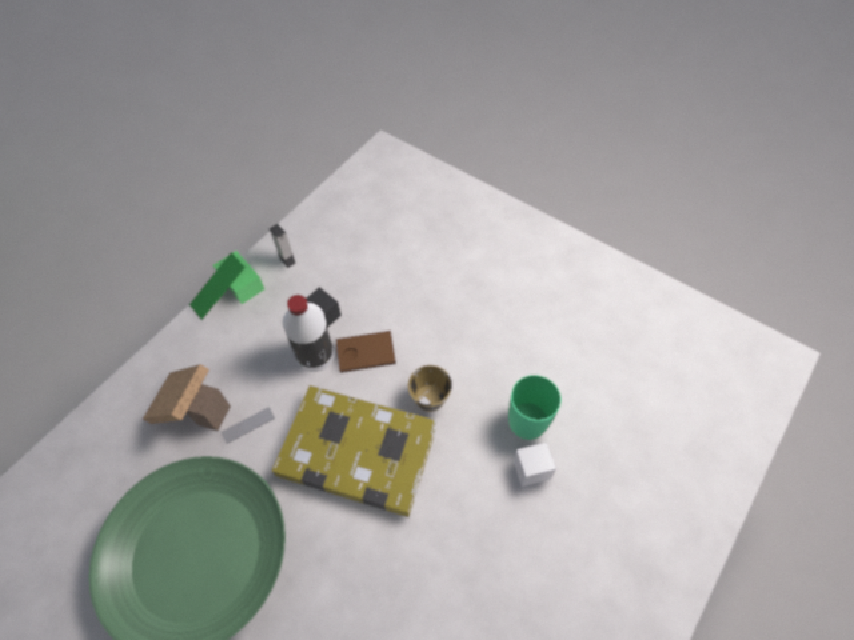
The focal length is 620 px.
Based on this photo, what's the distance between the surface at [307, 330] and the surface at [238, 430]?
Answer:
205 millimetres
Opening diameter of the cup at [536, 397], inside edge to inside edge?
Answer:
71 millimetres
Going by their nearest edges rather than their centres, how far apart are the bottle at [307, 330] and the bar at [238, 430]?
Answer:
84 millimetres
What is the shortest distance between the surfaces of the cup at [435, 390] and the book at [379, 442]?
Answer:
14 millimetres
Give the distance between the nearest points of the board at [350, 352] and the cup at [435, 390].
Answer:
57 millimetres
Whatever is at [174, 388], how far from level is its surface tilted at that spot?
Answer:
43 degrees
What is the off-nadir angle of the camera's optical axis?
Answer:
31 degrees
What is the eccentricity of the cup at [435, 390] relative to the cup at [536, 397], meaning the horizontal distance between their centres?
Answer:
162 millimetres
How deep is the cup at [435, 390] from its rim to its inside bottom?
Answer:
49 millimetres
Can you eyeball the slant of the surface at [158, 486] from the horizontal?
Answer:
36 degrees
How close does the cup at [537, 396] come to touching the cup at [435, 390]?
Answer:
91 millimetres
